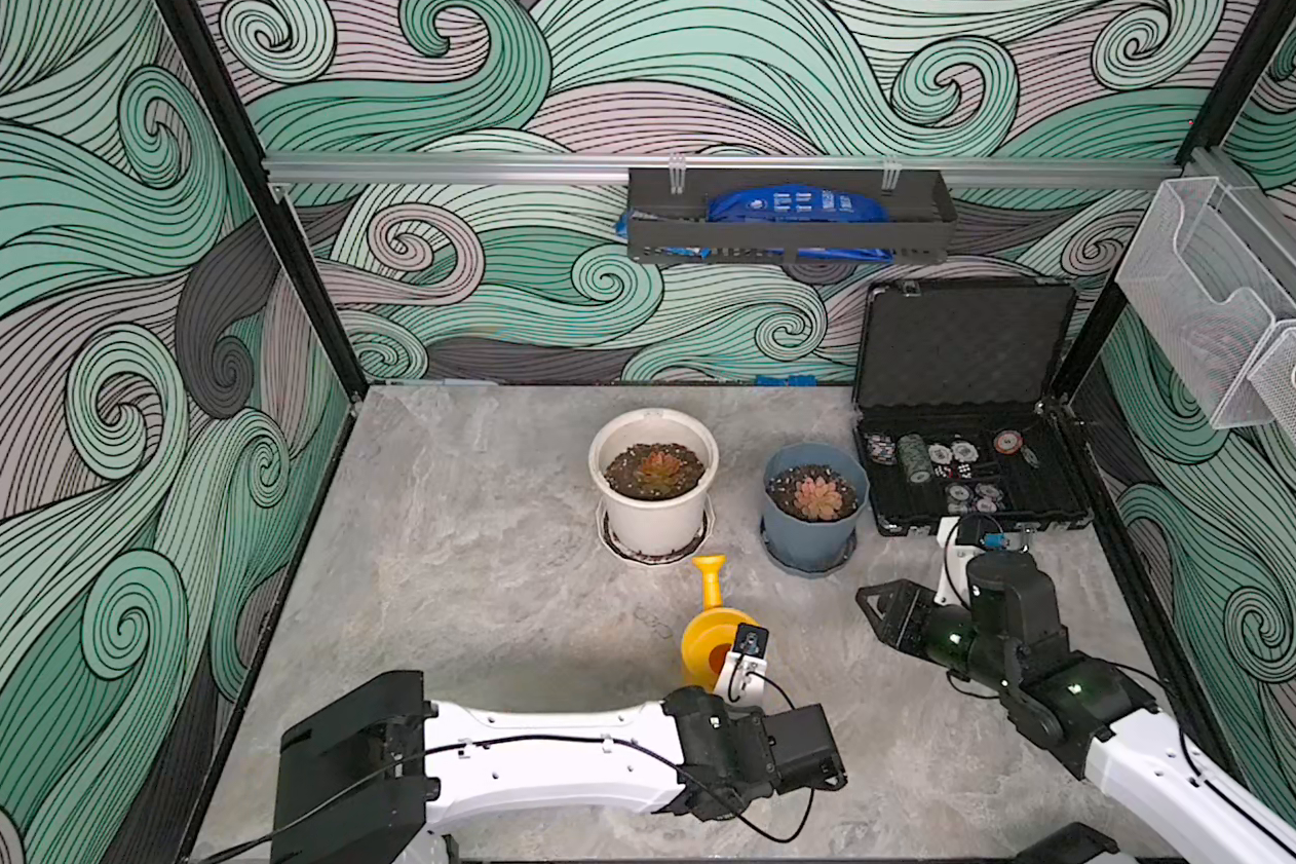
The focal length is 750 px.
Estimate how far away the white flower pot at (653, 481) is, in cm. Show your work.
Opposite edges: (653, 409), (653, 553)
Physical size ≈ 19.5 cm
Size in the image = 553 - 409 = 144 px
Depth = focal length × physical size / size in the image = 750 × 19.5 / 144 = 101.6 cm
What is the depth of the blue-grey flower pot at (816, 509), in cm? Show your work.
Opposite edges: (816, 444), (816, 574)
Physical size ≈ 17.5 cm
Size in the image = 574 - 444 = 130 px
Depth = focal length × physical size / size in the image = 750 × 17.5 / 130 = 101.0 cm
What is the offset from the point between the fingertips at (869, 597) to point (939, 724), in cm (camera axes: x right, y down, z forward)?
9.8, 16.3, 6.3
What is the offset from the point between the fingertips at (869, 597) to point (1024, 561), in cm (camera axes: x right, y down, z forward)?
8.7, -6.7, -18.0
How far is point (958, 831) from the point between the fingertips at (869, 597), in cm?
26.6
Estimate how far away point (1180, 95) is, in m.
0.91
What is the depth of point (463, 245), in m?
1.08
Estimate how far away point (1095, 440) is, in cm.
120.2
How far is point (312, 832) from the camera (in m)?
0.42
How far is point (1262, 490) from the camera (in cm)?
86.6
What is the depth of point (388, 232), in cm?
105.7
